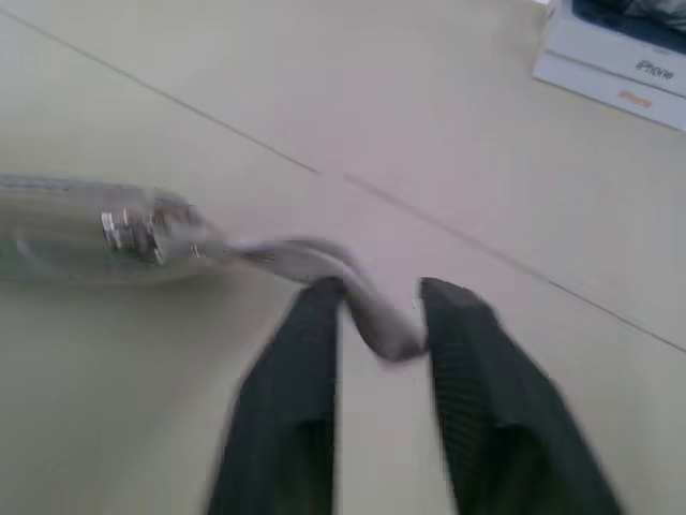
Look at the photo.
1. What distance separates the zipper slider near (140, 230) from the spot at (309, 362) (cm)? Answer in a sentence.
A straight line from the zipper slider near (140, 230) to the spot at (309, 362) would be 10.5 cm long.
2. which one closer to camera, the zipper slider near (140, 230) or the spot at (323, 186)? Answer in a sentence.
Comparing the zipper slider near (140, 230) with the spot at (323, 186), the nearer to the camera is the zipper slider near (140, 230).
3. What's the distance to the spot at (620, 72) from the camera position (cm)? Answer in a sentence.
Along the camera's viewing axis, the spot at (620, 72) is 37.0 cm out.
4. Estimate how far from the lens the spot at (662, 336) is. (in cm) Answer in a sentence.
The scene depth at the spot at (662, 336) is 23.1 cm.
5. checking depth order, the spot at (601, 108) or the spot at (307, 351) nearer the camera? Answer in a sentence.
Comparing how far the spot at (601, 108) and the spot at (307, 351) are from the camera, the nearer is the spot at (307, 351).
6. distance from camera to the spot at (309, 362) (cm)? Answer in a sentence.
The spot at (309, 362) sits 6.6 cm from the camera.
7. The spot at (620, 72) is how far from the spot at (323, 186) (cm)? Answer in a sentence.
In the real scene, the spot at (323, 186) and the spot at (620, 72) are separated by 30.2 cm, point to point.
